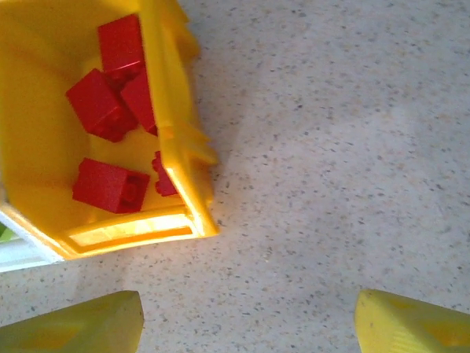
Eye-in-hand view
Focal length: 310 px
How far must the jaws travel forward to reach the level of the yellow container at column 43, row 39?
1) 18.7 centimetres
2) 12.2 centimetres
1
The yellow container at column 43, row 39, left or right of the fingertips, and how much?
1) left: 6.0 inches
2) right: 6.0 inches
1
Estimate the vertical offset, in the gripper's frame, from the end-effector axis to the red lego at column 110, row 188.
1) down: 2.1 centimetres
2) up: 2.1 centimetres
1
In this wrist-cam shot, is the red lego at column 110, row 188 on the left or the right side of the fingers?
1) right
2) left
2
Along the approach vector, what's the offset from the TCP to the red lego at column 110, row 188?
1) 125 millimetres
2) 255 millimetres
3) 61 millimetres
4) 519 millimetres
1
